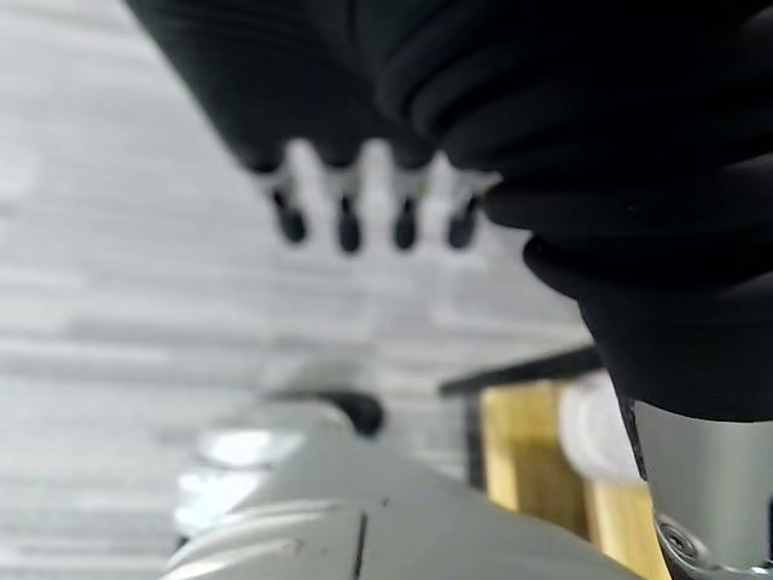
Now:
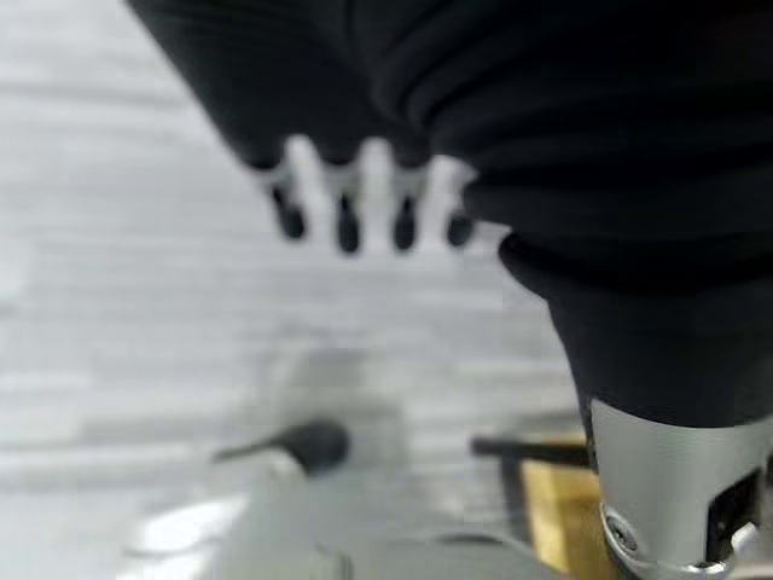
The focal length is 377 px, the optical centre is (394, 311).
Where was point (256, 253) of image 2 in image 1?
[251, 190]
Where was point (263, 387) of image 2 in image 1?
[245, 312]
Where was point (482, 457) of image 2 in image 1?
[447, 400]
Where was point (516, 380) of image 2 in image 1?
[486, 336]
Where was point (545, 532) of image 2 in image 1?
[498, 461]
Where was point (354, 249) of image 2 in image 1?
on the gripper
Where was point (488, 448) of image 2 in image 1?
[452, 391]
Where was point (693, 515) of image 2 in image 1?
on the gripper
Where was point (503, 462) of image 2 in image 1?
[464, 405]
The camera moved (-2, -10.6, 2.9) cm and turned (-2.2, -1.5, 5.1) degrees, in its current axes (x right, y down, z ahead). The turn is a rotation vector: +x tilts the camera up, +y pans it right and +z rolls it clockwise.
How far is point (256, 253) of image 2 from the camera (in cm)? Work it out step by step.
Match in image 1: (251, 190)
Lens distortion: small
Without the rotation = (251, 190) rotated by (2.2, 1.5, -5.1) degrees = (250, 188)
Disparity in y = 188 - 253 = -65 px
Pixels from centre = 188 - 311 = -123 px
Depth = (focal length · move down - pixels from centre · move ahead) / disparity = (377 · (-10.6) - (-123) · 2.9) / (-65) = (-3996.2 - (-356.7)) / (-65) = -3639.5 / (-65) = 56.0 cm
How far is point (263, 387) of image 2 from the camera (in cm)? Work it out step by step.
Match in image 1: (245, 312)
Lens distortion: small
Without the rotation = (245, 312) rotated by (2.2, 1.5, -5.1) degrees = (256, 310)
Disparity in y = 310 - 387 = -77 px
Pixels from centre = 310 - 311 = -1 px
Depth = (focal length · move down - pixels from centre · move ahead) / disparity = (377 · (-10.6) - (-1) · 2.9) / (-77) = (-3996.2 - (-2.9)) / (-77) = -3993.3 / (-77) = 51.9 cm
